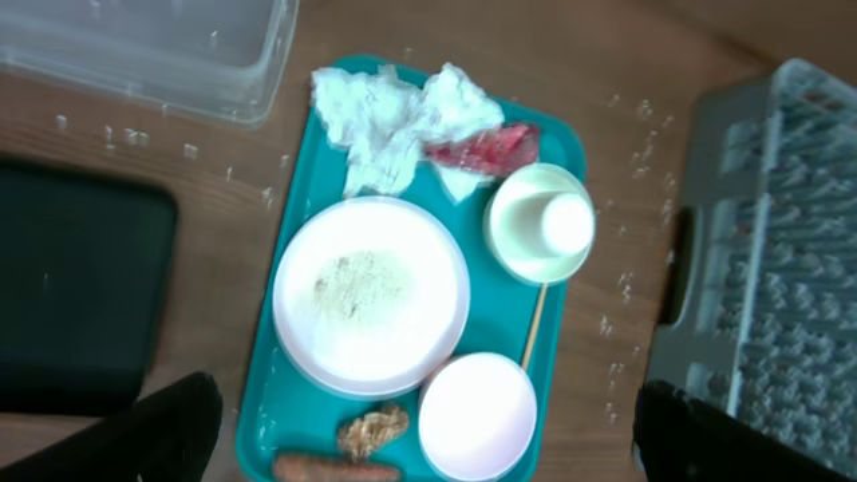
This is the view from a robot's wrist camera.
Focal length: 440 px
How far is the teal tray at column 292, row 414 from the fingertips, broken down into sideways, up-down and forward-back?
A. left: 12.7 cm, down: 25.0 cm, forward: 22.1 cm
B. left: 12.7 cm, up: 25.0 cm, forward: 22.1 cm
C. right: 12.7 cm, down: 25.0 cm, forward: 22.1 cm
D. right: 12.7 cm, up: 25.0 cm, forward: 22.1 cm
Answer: A. left: 12.7 cm, down: 25.0 cm, forward: 22.1 cm
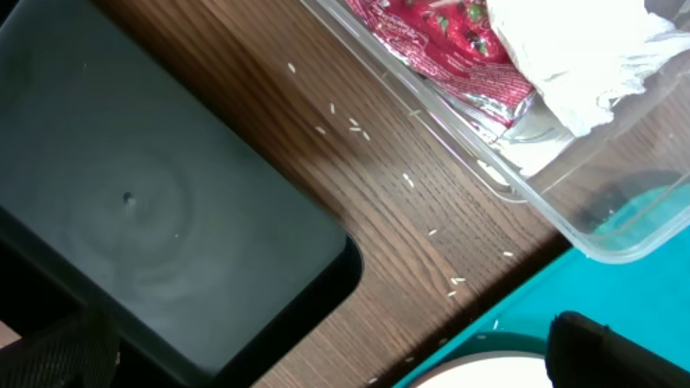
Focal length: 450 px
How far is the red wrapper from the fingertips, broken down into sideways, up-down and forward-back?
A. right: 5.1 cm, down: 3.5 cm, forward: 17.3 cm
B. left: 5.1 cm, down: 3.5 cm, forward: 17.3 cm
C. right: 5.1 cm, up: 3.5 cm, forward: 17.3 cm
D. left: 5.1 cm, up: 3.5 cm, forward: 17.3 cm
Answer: C. right: 5.1 cm, up: 3.5 cm, forward: 17.3 cm
